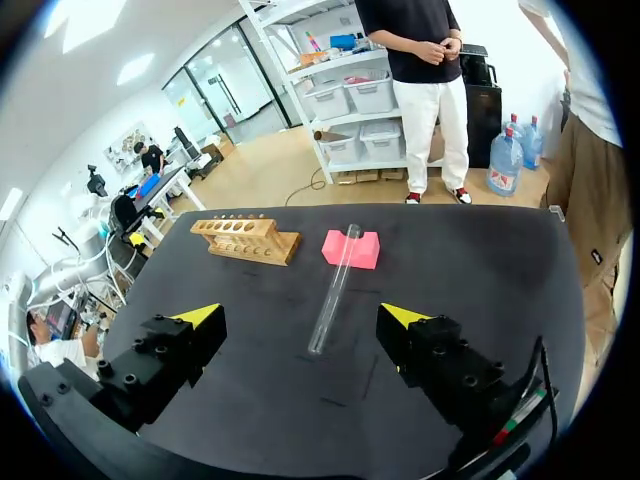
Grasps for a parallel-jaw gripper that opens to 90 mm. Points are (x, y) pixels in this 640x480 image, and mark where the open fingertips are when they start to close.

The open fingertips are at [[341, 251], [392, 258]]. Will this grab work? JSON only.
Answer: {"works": false, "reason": "finger_hits_object"}

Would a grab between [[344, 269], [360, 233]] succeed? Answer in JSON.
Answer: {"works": true}

